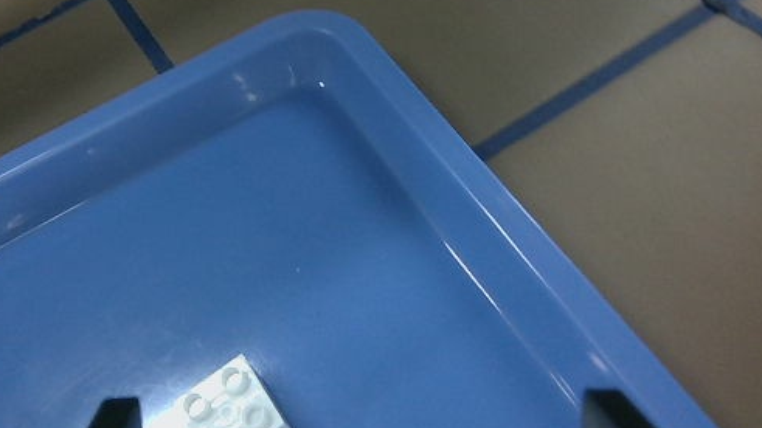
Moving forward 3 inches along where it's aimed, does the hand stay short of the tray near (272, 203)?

Yes

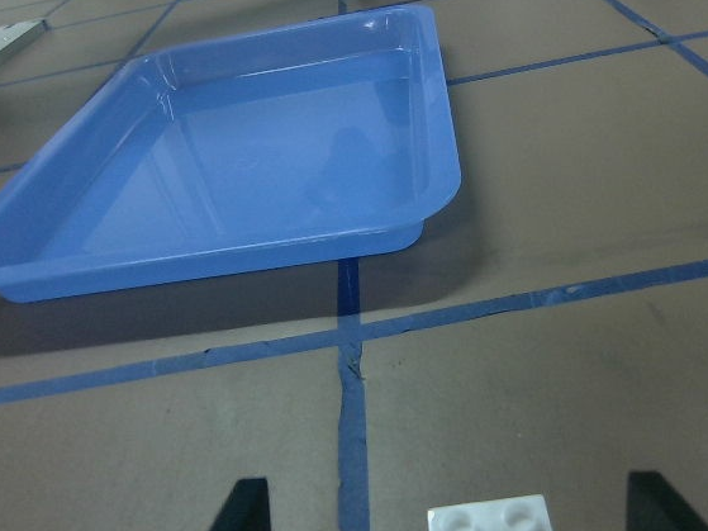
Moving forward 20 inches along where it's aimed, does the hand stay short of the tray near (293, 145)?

No

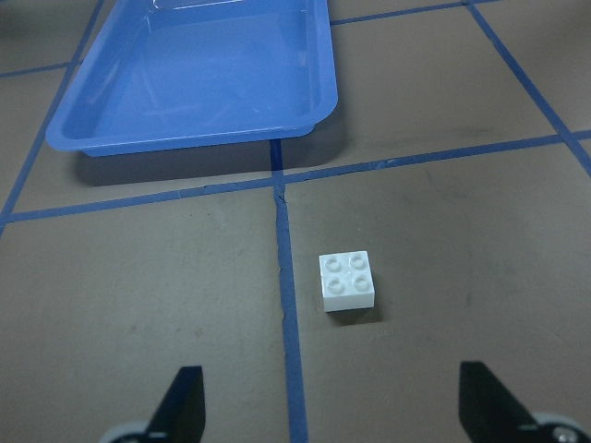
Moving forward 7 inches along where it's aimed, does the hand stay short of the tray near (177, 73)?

Yes

